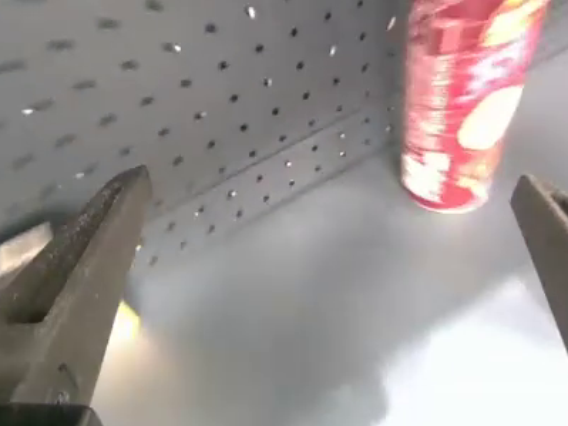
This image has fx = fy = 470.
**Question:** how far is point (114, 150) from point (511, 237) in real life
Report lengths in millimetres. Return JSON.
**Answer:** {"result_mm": 283}

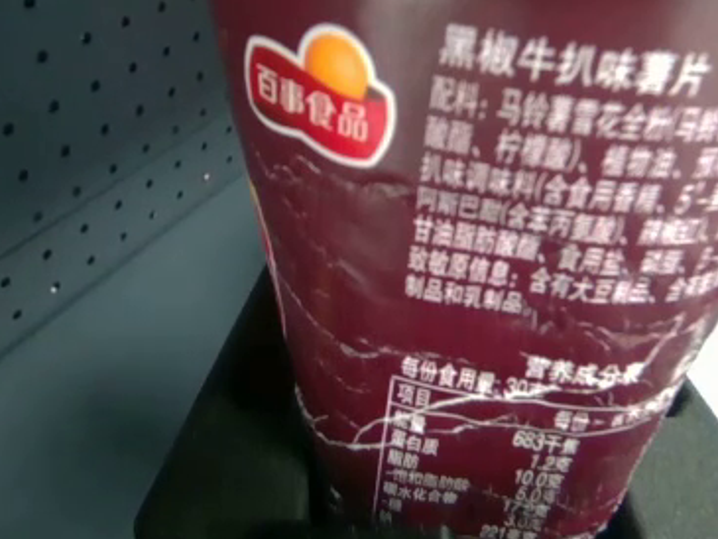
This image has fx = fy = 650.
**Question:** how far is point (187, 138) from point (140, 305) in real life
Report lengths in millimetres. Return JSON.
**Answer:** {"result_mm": 111}

